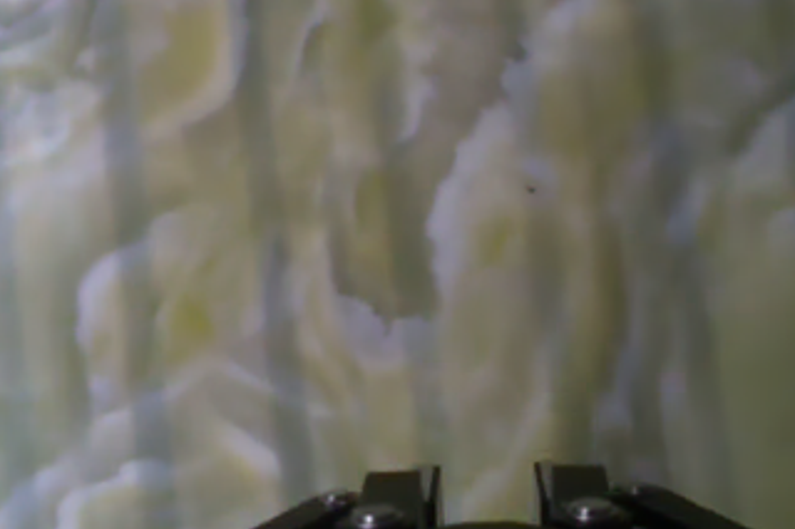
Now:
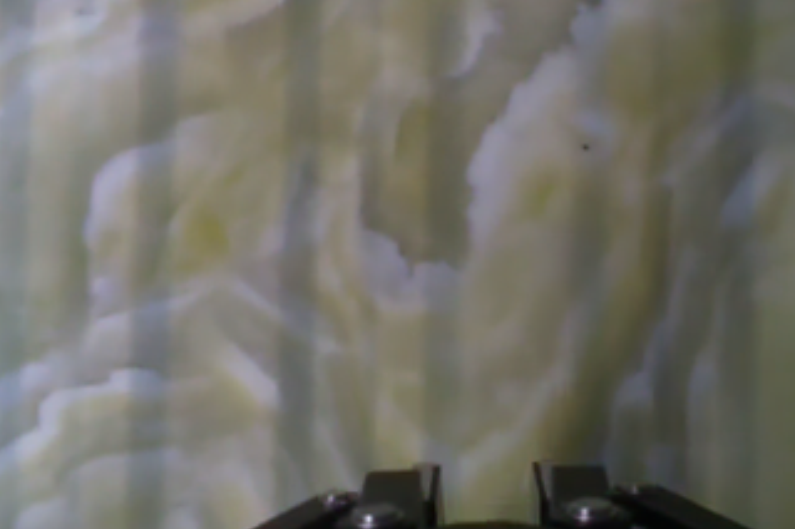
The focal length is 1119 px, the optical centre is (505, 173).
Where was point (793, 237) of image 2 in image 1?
[733, 246]
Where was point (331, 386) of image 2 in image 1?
[327, 447]
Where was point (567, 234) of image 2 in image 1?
[526, 274]
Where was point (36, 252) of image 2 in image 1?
[34, 362]
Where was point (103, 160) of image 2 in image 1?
[85, 266]
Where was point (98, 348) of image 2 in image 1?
[104, 445]
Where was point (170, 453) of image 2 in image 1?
out of view
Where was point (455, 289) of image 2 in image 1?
[430, 339]
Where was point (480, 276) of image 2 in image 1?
[451, 324]
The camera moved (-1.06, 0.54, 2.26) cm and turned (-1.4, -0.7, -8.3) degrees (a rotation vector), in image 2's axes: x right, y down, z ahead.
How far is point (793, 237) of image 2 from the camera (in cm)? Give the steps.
Same point in image 1: (733, 246)
Lens distortion: small
Without the rotation = (733, 246) rotated by (1.4, 0.7, 8.3) degrees = (736, 252)
Shift in x = 736 - 793 = -57 px
Pixels from centre = 736 - 505 = 231 px
Depth = (focal length * move right - pixels from centre * move ahead) / shift = (1119 * (-1.06) - 231 * 2.26) / (-57) = (-1186.14 - 522.06) / (-57) = -1708.2 / (-57) = 30.0 cm
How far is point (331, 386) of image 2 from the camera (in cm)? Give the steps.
Same point in image 1: (327, 447)
Lens distortion: small
Without the rotation = (327, 447) rotated by (1.4, 0.7, 8.3) degrees = (306, 390)
Shift in x = 306 - 331 = -25 px
Pixels from centre = 306 - 505 = -199 px
Depth = (focal length * move right - pixels from centre * move ahead) / shift = (1119 * (-1.06) - (-199) * 2.26) / (-25) = (-1186.14 - (-449.74)) / (-25) = -736.4 / (-25) = 29.5 cm
